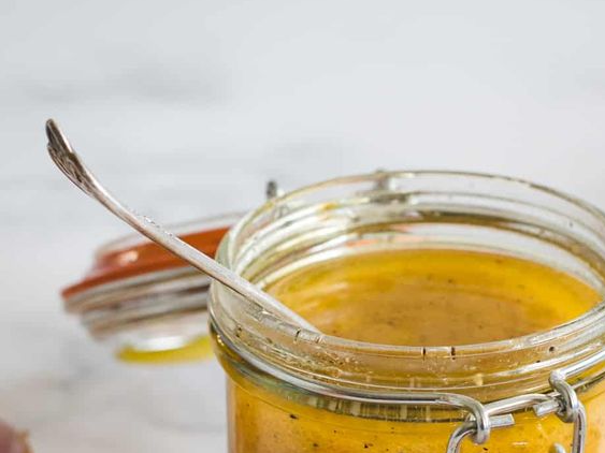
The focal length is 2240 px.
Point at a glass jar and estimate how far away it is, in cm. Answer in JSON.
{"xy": [429, 423], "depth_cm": 46.3}
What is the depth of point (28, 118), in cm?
73.9
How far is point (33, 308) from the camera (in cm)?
69.5
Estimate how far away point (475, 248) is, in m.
0.538
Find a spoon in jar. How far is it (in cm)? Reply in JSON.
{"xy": [158, 232], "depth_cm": 46.5}
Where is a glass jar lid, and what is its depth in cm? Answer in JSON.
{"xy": [149, 294], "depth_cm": 57.4}
